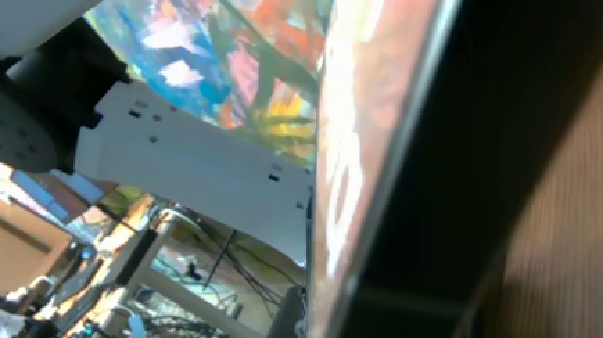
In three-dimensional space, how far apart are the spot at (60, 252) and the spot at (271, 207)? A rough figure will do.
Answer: 3854 mm
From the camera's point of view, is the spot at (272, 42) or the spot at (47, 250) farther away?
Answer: the spot at (47, 250)
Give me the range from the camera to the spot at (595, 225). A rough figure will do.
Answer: 373 mm
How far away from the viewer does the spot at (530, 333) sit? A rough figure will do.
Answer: 362 mm
